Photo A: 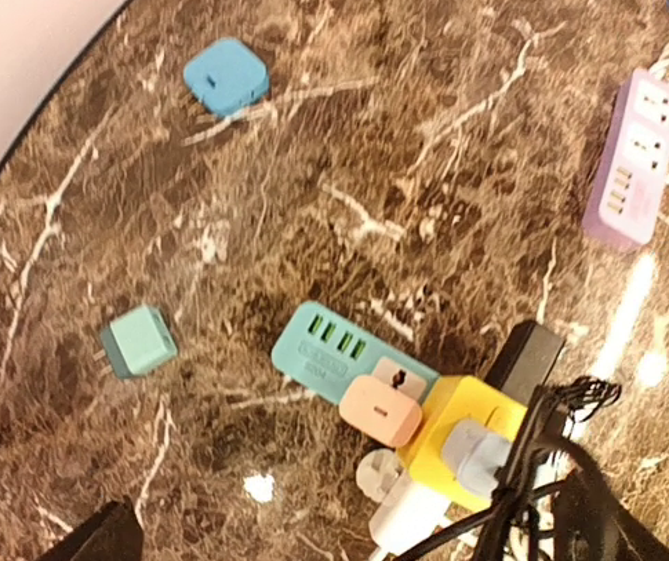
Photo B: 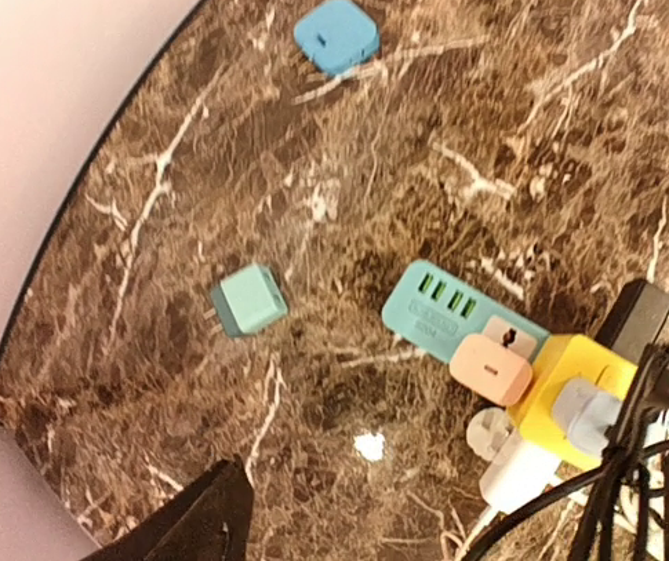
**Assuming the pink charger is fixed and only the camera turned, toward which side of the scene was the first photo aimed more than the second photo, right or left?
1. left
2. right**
2. right

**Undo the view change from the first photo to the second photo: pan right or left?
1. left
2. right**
2. right

